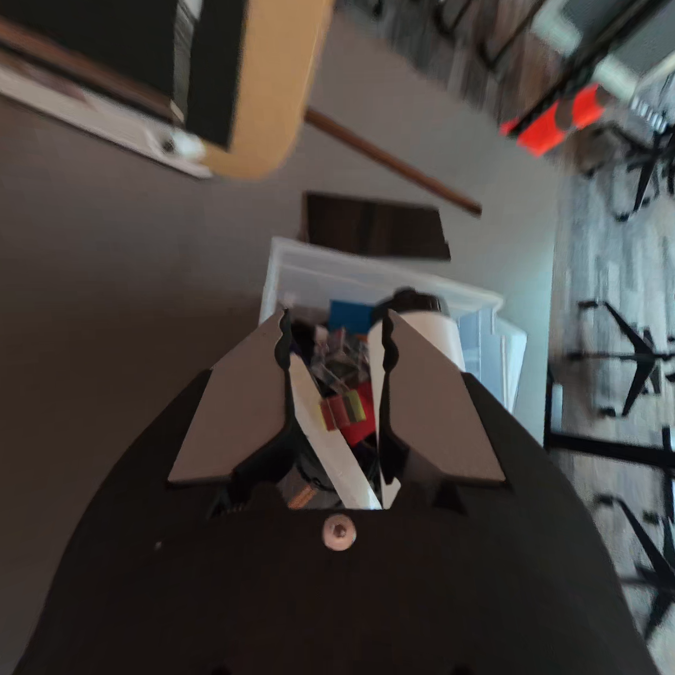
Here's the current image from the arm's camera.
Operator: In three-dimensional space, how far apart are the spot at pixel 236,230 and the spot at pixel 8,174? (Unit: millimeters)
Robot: 177 mm
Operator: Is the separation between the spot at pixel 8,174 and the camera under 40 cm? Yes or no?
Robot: Yes
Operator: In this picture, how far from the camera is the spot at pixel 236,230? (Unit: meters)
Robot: 0.290 m
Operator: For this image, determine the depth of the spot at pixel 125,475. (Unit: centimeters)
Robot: 6.2 cm
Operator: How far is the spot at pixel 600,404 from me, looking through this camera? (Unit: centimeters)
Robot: 161.9 cm
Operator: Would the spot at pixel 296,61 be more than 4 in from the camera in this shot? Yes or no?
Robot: Yes
